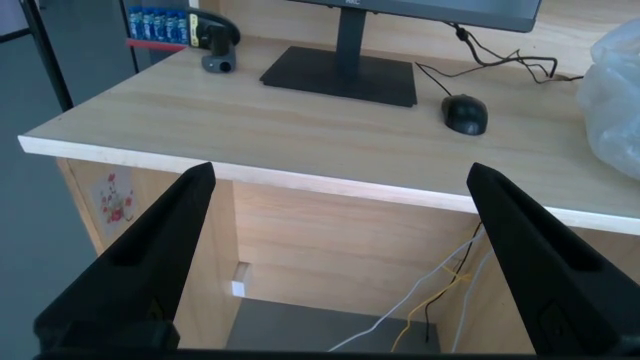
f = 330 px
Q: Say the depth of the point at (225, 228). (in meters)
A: around 0.840 m
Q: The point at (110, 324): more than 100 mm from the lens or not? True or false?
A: false
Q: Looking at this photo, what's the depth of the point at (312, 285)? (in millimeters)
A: around 1046 mm
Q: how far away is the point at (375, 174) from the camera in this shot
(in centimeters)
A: around 30.2 cm
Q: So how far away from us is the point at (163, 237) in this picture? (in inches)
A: around 3.5 in
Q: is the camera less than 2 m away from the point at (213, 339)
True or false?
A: true
